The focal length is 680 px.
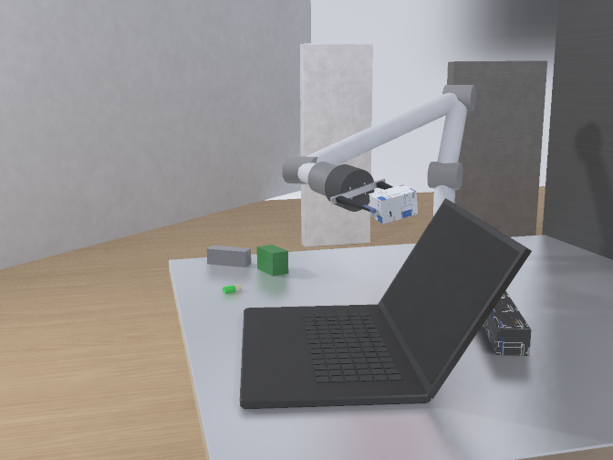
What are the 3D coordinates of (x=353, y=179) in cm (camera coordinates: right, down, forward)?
(8.9, -9.6, 128.8)

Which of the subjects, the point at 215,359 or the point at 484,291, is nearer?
the point at 484,291

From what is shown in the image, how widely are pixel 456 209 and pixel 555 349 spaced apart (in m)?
0.26

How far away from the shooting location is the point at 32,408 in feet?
6.99

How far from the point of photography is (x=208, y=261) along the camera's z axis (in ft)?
4.90

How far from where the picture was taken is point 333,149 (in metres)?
1.46

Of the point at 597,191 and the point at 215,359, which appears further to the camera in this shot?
the point at 597,191

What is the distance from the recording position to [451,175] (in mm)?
1488

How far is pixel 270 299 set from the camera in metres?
1.25

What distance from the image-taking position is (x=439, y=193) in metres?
1.51

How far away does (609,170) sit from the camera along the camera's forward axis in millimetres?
1507

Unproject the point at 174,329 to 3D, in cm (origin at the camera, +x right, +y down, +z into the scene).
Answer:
(-54.8, 41.5, 280.9)

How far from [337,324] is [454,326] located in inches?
10.01

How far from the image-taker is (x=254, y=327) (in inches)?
42.42

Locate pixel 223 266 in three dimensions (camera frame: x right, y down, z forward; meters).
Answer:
(-0.183, 0.079, 1.480)

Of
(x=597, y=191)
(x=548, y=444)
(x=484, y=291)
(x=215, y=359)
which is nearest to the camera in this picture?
(x=548, y=444)

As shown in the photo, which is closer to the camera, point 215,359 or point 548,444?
point 548,444

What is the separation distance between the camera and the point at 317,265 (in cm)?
148.4

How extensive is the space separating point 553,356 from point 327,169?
0.56 meters

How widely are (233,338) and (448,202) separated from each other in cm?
41.6

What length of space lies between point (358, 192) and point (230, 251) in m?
0.34

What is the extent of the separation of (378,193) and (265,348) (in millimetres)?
371

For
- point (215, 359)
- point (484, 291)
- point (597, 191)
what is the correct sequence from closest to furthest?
point (484, 291) < point (215, 359) < point (597, 191)
